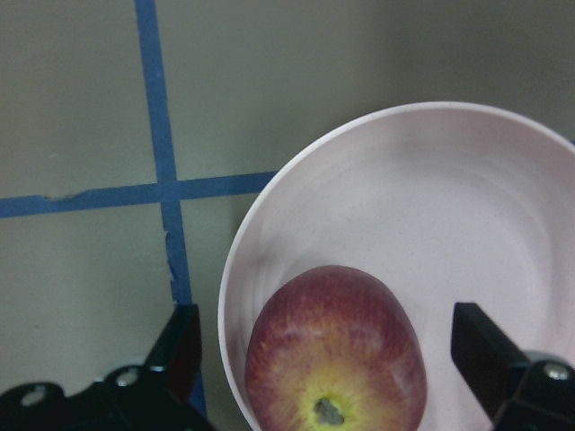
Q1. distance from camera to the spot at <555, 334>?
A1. 21.5 centimeters

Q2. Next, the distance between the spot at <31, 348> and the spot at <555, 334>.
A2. 27.3 centimeters

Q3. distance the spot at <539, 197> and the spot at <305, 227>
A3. 11.4 centimeters

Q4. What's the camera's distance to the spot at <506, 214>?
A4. 20.9 centimeters

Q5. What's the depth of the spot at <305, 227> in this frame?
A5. 20.6 centimeters

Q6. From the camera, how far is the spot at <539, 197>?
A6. 20.2 centimeters

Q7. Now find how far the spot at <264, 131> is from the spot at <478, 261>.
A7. 12.7 centimeters

